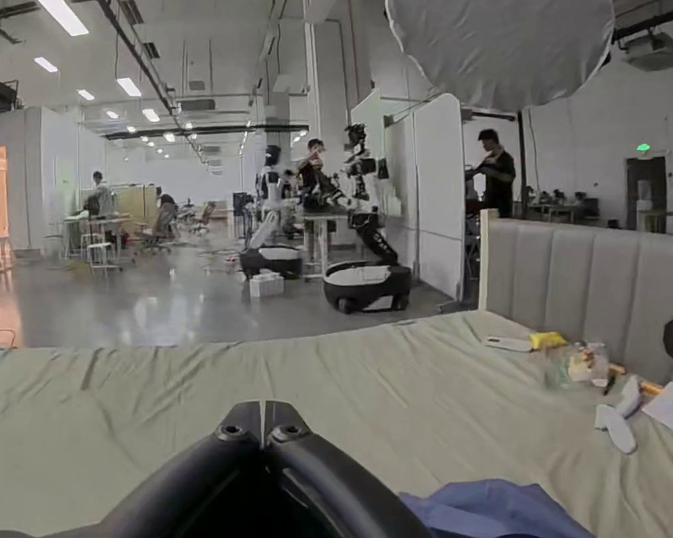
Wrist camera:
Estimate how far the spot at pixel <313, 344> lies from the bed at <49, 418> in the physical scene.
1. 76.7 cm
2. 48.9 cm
1

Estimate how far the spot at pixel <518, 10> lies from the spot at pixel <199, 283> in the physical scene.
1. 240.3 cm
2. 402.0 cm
2

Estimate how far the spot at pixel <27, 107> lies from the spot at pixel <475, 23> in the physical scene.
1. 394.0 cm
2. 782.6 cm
2

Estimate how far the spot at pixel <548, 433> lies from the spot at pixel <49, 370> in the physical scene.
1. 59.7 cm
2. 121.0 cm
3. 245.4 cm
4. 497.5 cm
2

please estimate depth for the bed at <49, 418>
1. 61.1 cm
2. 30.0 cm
1

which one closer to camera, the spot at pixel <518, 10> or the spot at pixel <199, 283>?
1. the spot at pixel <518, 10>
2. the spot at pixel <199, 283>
1

